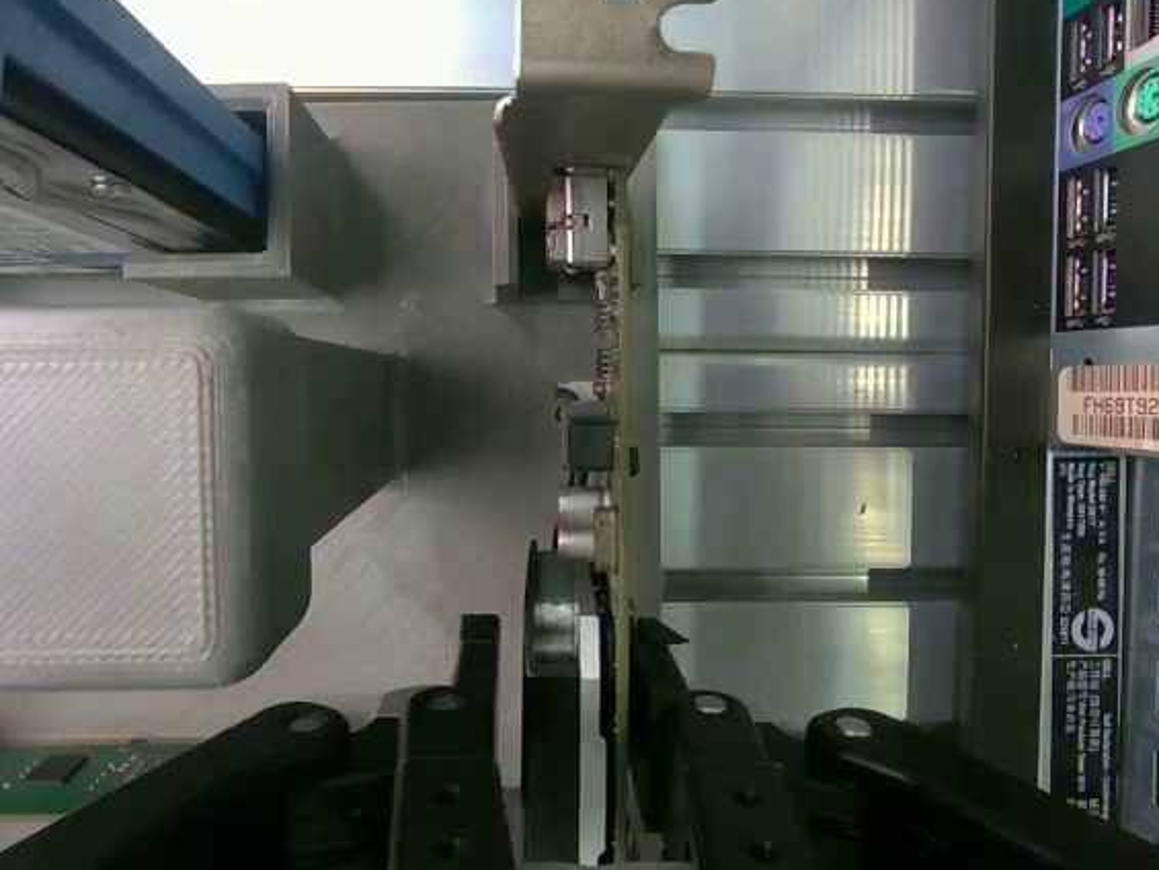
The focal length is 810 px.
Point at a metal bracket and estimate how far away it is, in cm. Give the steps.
Location: (600, 78)
Edges: (518, 79), (710, 90)
Size in pixels = √((710 - 518)² + (90 - 79)²) = 192 px
Real size ≈ 1.9 cm
Depth = focal length · real size / size in pixels = 810 · 1.9 / 192 = 8.0 cm
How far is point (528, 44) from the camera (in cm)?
7.7
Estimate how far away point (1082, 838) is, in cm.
7.8
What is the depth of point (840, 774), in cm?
9.5
